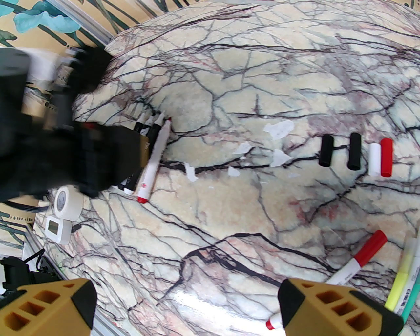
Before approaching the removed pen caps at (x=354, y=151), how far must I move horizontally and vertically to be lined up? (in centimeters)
Move the gripper 16.3 centimeters right and 2.2 centimeters up.
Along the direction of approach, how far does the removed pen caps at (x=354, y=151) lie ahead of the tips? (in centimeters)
Roughly 10.4 centimeters ahead of the tips.
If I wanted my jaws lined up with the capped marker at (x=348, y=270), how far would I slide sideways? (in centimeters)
Best guess: 14.0 centimeters right.
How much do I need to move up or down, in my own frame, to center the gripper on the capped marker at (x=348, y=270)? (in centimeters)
Around 6.0 centimeters down, I think.
